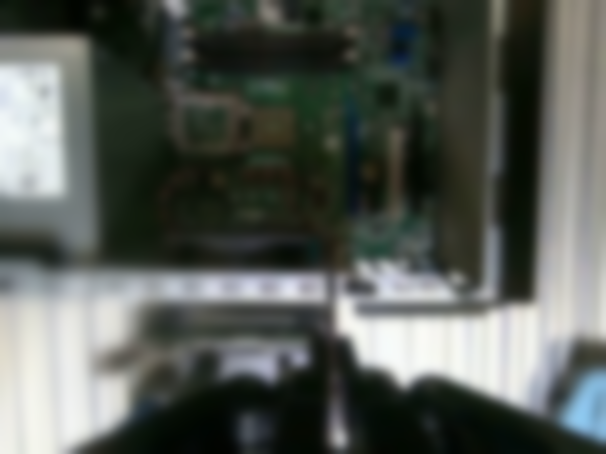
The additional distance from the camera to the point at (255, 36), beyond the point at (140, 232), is 2.6 inches.
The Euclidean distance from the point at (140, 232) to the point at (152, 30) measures 8.1 inches.
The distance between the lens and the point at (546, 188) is 14.8 inches.
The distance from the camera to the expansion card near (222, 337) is 12.4 inches.
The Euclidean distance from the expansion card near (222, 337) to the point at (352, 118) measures 9.1 inches.
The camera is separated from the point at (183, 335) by 12.7 inches.
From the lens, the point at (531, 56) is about 8.0 inches away.
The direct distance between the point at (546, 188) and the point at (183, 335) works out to 14.9 inches.
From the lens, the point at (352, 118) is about 14.1 inches away.
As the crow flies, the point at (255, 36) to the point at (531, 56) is 9.5 inches.
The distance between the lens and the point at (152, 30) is 13.9 inches.
